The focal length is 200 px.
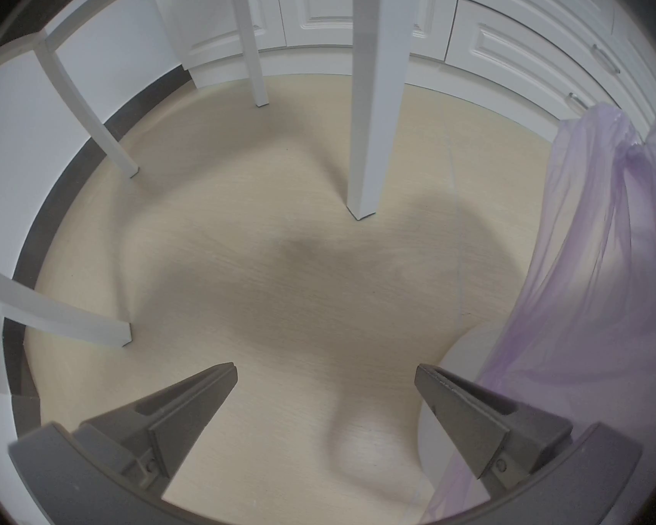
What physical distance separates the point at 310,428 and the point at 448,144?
442 millimetres

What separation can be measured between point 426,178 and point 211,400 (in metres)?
0.316

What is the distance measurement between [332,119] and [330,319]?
1.130 ft

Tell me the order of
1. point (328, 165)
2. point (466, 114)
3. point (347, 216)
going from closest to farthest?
point (347, 216), point (328, 165), point (466, 114)

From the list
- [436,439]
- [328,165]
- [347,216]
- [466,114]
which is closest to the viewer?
[436,439]

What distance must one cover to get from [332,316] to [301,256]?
69 millimetres

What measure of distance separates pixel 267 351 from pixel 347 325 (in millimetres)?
77

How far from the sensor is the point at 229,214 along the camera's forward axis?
23.2 centimetres

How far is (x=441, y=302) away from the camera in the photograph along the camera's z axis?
17.8 centimetres

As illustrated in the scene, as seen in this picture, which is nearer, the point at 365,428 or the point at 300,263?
the point at 365,428

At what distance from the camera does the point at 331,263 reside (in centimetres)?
19.9

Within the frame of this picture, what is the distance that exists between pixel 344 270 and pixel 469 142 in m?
0.355

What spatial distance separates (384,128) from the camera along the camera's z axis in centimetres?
12.2

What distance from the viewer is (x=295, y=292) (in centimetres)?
18.8

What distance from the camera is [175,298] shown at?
0.190 meters

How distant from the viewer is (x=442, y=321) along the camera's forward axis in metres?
0.171

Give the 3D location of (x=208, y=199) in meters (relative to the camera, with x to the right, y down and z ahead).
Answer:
(-0.167, -0.090, 0.247)

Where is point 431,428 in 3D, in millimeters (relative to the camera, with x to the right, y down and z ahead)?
(92, 144, 128)

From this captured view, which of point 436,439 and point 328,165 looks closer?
point 436,439

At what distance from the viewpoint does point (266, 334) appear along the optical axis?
173mm

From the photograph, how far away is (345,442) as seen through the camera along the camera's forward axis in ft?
0.429

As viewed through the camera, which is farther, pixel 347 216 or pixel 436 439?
pixel 347 216

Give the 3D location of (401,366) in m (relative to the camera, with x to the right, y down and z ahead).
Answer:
(0.066, 0.092, 0.156)
